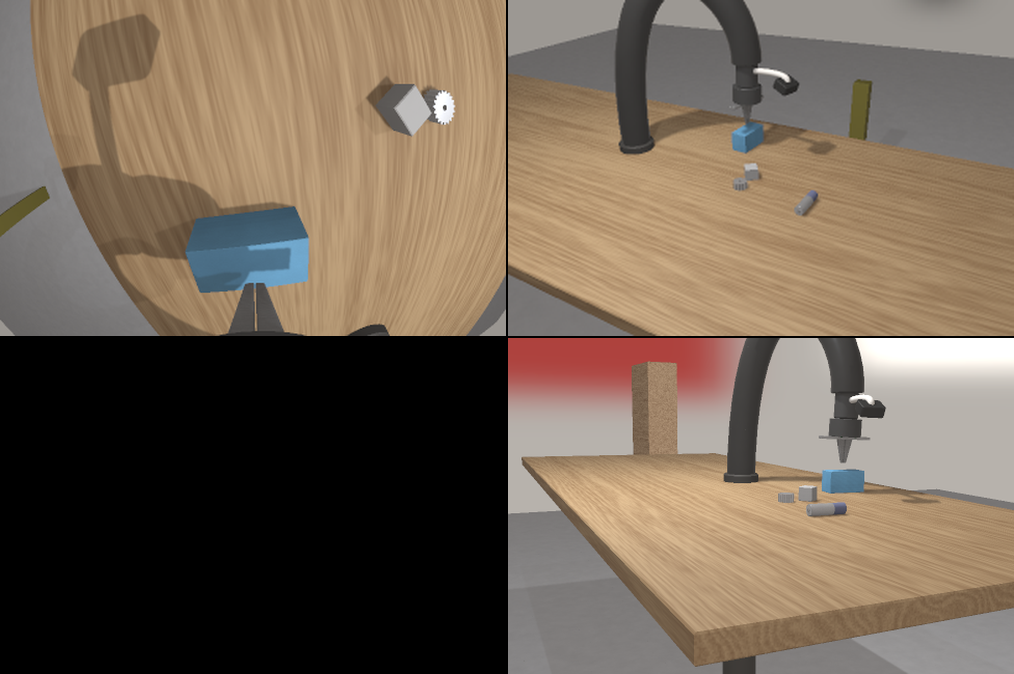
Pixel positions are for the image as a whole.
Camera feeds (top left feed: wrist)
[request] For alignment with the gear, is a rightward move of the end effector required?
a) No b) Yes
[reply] b
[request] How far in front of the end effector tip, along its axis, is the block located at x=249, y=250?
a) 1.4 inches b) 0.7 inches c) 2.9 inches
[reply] b
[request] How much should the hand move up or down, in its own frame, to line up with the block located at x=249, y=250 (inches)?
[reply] 0.6 inches up.
